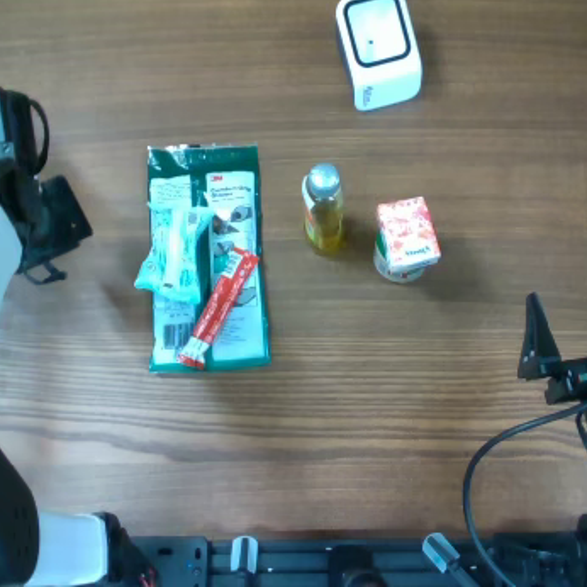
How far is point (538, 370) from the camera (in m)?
0.680
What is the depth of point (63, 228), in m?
0.747
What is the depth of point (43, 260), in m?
0.749
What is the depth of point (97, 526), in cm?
67.4
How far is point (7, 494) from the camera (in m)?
0.453
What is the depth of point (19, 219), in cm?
58.0
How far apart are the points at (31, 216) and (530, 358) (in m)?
0.461
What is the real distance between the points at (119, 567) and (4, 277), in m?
0.311
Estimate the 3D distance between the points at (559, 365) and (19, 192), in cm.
46.6
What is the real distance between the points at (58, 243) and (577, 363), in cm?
49.3
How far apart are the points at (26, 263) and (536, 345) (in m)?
0.481
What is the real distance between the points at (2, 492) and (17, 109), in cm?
34.1
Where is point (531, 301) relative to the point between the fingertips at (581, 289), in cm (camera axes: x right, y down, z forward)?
-5.1, 1.1, -1.3
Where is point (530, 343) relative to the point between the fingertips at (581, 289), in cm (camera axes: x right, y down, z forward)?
-5.0, 5.1, -0.6
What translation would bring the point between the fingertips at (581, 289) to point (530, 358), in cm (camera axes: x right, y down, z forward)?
-5.0, 6.6, -0.6
